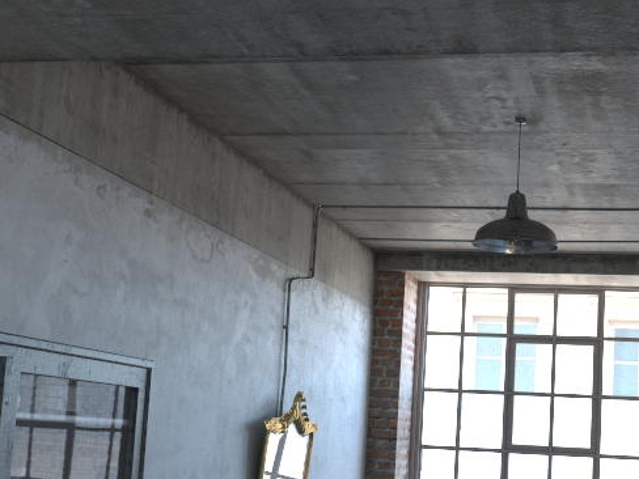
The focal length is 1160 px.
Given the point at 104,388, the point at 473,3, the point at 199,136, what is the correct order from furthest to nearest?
1. the point at 199,136
2. the point at 104,388
3. the point at 473,3

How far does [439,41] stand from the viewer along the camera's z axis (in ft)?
13.7

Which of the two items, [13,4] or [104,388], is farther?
[104,388]

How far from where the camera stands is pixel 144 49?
451 centimetres

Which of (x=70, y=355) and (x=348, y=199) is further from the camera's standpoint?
(x=348, y=199)

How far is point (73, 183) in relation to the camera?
5.75m

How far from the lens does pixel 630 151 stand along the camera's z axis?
7.26 m

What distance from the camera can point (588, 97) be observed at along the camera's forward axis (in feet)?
20.4

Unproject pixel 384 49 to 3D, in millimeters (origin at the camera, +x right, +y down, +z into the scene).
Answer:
(241, -699, 4300)

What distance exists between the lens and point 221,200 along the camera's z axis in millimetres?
7638

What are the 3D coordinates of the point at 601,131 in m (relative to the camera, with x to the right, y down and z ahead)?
(1.68, -0.65, 6.86)

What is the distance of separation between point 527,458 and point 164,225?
6291 millimetres

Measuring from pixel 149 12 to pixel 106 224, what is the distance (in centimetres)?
215

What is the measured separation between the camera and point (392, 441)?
11405mm

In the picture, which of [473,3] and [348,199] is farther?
[348,199]

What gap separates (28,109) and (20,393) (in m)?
1.63

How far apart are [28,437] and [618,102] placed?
367 cm

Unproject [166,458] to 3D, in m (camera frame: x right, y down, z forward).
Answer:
(-0.89, 1.28, 6.83)

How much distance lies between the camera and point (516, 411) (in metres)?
11.9

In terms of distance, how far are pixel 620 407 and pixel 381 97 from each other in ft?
20.6

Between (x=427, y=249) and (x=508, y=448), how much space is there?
2.28m

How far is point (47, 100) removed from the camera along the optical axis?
5512 mm

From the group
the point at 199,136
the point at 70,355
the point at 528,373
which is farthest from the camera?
the point at 528,373
